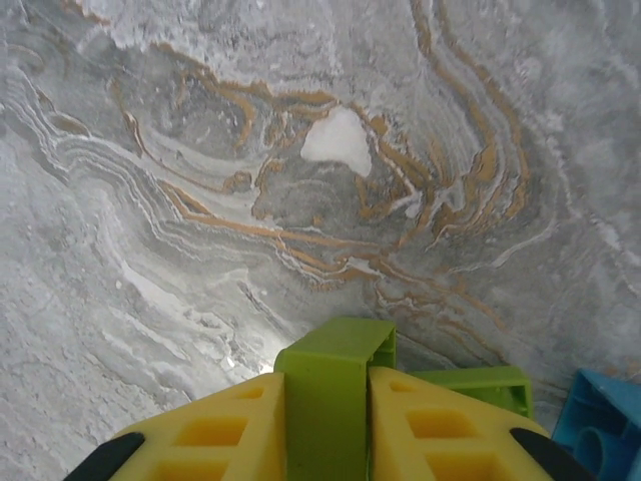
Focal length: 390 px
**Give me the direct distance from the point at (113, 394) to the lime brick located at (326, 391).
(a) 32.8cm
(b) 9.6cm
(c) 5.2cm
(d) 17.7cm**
b

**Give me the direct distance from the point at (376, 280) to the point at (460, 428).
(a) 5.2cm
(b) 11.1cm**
a

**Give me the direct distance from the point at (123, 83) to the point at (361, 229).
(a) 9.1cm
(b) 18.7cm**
a

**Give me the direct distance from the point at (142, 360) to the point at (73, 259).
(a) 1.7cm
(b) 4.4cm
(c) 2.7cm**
b

